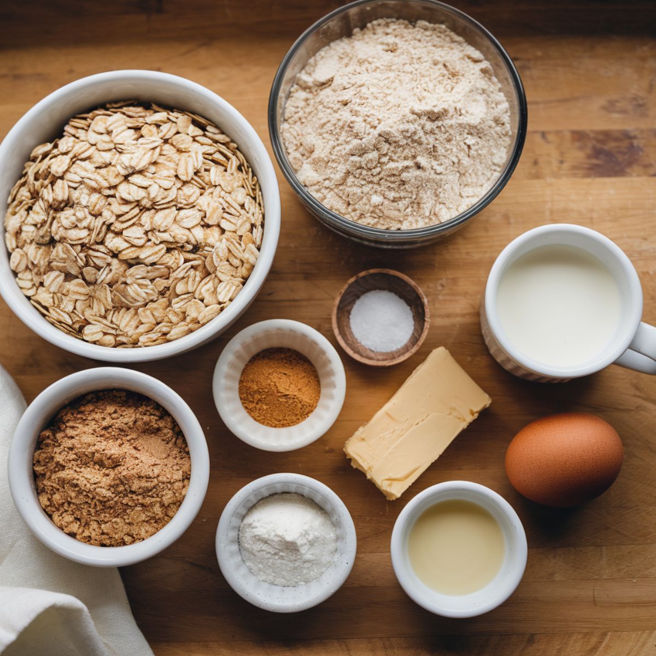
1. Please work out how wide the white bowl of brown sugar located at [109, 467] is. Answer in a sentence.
Width-wise, the white bowl of brown sugar located at [109, 467] comes in at 3.8 in.
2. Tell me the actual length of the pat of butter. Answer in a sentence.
Measured along its longest side, the pat of butter is about 3.0 in.
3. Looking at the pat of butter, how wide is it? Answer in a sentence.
Measured across, the pat of butter comes to 1.5 in.
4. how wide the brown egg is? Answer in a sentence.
The breadth of the brown egg is about 1.8 in.
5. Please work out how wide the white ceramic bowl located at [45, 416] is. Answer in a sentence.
Edge to edge, the white ceramic bowl located at [45, 416] spans 3.7 in.
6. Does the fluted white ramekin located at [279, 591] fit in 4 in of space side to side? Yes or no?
Yes
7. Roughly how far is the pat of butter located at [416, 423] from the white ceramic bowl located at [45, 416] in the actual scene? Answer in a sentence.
Measured point to point, the pat of butter located at [416, 423] and the white ceramic bowl located at [45, 416] are 7.4 in apart.
